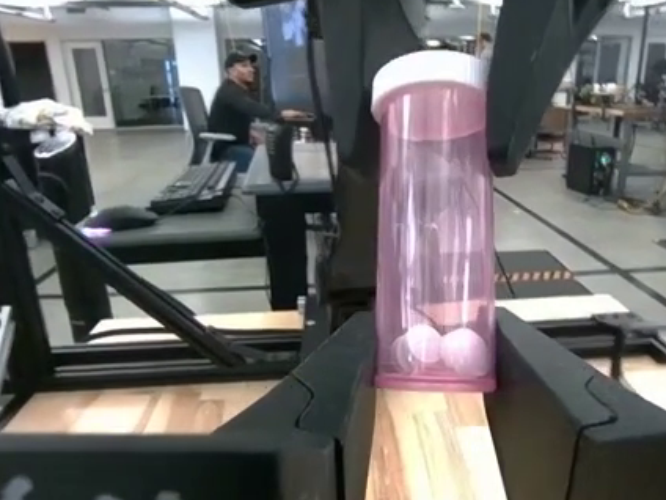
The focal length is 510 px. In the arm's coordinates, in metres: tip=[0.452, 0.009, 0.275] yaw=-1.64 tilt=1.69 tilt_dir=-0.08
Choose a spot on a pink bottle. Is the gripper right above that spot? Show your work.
Pink bottle: at (435, 299)
Going straight down, the gripper lands at: (424, 332)
Offset right in the image ≈ 0.001 m
Offset up in the image ≈ -0.011 m (measured parallel to the ground, though from here the point appears above the landing spot)
Image right, in the arm's axes = (cos(yaw), sin(yaw)) = (cos(-1.64), sin(-1.64)) = (-0.069, -0.998)
Image up, in the arm's axes = (-sin(yaw), cos(yaw)) = (0.998, -0.069)
Move = offset right * image right + offset up * image up = 0.001 * (-0.069, -0.998) + (-0.011) * (0.998, -0.069) = (-0.011, 0.000) m
Target = tip + move = (0.452, 0.009) + (-0.011, 0.000) = (0.441, 0.009) m
Length of the move = sqrt((-0.011)^2 + 0.000^2) = 0.011 m
Lined up (within 0.02 m)? 0.011 < 0.02, so yes
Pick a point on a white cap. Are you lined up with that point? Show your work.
White cap: at (439, 65)
Going straight down, the gripper lands at: (424, 332)
Offset right in the image ≈ 0.004 m
Offset up in the image ≈ 0.005 m
Image right, in the arm's axes = (cos(yaw), sin(yaw)) = (cos(-1.64), sin(-1.64)) = (-0.069, -0.998)
Image up, in the arm's axes = (-sin(yaw), cos(yaw)) = (0.998, -0.069)
Move = offset right * image right + offset up * image up = 0.004 * (-0.069, -0.998) + 0.005 * (0.998, -0.069) = (0.005, -0.004) m
Target = tip + move = (0.452, 0.009) + (0.005, -0.004) = (0.457, 0.005) m
Length of the move = sqrt(0.005^2 + (-0.004)^2) = 0.006 m
Lined up (within 0.02 m)? 0.006 < 0.02, so yes
